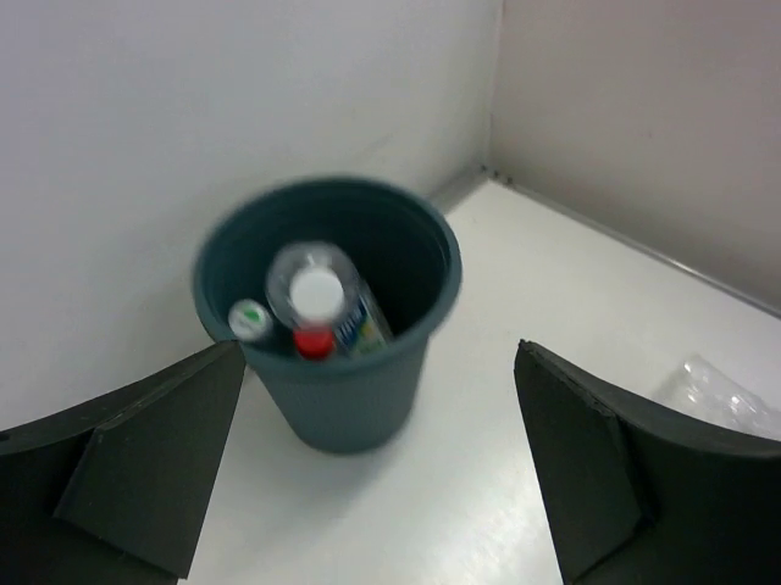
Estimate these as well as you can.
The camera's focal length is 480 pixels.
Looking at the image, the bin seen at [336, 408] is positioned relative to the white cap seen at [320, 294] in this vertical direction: down.
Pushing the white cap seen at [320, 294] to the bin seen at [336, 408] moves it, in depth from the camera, farther
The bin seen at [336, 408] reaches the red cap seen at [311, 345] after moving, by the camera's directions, 1.2 centimeters left, 6.3 centimeters up and 5.4 centimeters back.
